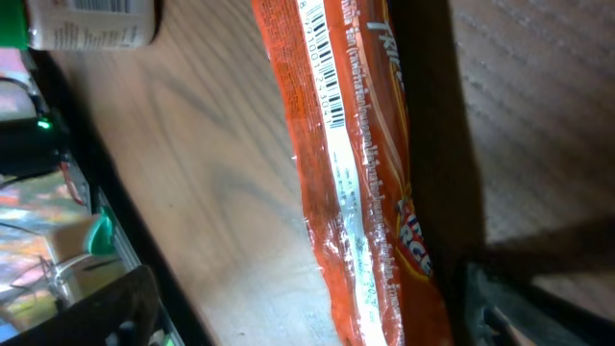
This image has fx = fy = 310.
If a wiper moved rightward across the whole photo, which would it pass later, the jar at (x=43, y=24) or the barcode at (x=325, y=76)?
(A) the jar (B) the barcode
(B)
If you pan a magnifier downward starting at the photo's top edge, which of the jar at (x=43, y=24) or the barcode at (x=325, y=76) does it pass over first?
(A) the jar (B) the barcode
(A)
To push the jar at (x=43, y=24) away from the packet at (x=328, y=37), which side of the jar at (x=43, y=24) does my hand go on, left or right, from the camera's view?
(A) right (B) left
(A)
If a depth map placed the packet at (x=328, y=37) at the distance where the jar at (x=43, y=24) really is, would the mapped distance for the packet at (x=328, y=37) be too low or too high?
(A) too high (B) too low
(A)
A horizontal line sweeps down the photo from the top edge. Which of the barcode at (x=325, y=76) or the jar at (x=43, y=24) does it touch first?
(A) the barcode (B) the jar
(B)
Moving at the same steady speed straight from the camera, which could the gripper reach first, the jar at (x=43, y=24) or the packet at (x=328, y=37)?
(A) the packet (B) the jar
(A)
